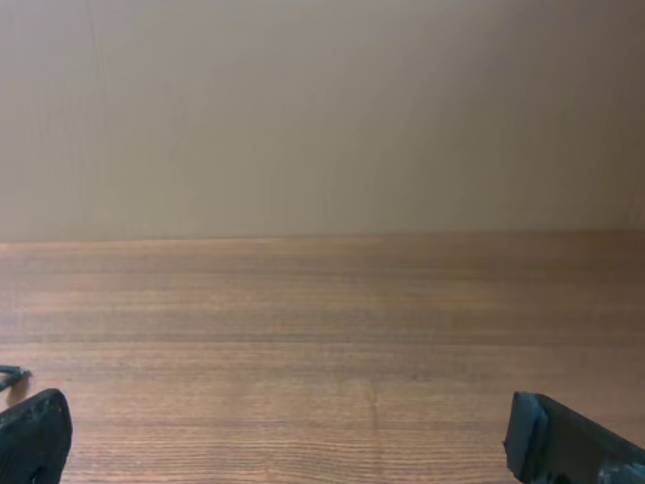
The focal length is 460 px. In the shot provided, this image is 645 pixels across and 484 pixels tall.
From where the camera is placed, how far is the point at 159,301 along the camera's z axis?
48.1 centimetres

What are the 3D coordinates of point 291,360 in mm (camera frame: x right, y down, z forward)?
(-27, 102, 398)

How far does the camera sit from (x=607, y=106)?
597 millimetres

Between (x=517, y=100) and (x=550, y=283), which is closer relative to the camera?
(x=550, y=283)

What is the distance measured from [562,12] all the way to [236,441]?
22.47 inches

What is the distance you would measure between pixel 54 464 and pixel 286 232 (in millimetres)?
555

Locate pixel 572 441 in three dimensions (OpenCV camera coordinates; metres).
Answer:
(0.042, 0.033, 0.079)

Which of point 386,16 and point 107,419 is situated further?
point 386,16

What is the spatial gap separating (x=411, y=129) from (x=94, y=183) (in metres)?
0.414

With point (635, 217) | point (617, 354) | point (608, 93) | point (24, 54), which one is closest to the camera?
point (617, 354)

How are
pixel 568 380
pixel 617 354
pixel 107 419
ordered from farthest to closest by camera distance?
pixel 617 354, pixel 568 380, pixel 107 419

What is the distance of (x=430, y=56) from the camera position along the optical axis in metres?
0.554

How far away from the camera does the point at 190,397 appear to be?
35.5cm

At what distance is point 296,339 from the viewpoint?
0.426 m

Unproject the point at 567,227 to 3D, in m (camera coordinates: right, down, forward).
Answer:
(0.343, -0.020, 0.668)

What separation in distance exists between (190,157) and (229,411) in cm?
35.0

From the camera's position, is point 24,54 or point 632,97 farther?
point 632,97

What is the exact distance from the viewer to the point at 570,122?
23.67 inches

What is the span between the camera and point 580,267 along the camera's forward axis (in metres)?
0.564

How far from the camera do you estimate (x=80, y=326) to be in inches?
17.24

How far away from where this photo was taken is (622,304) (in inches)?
19.26

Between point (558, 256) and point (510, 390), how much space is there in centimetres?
28.0

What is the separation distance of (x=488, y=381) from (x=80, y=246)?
51.9cm
